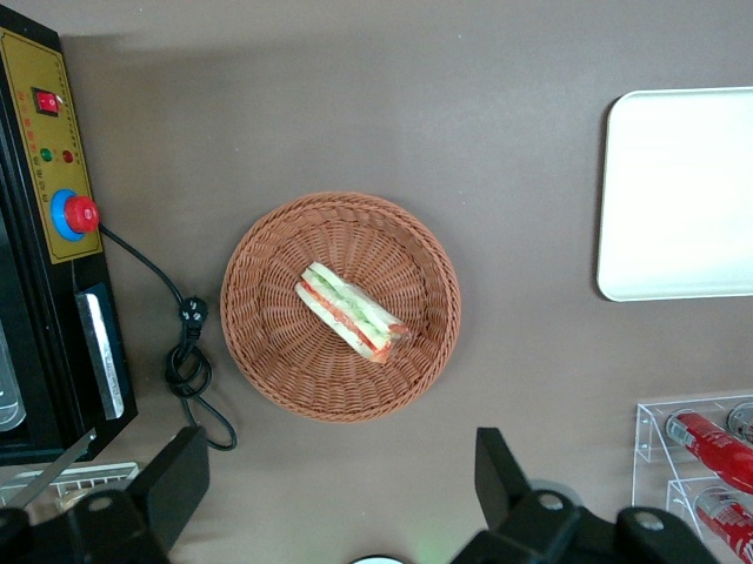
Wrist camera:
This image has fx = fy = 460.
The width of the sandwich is 0.057 meters.
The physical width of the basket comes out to 0.289 meters.
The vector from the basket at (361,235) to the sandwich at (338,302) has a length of 0.102 meters.
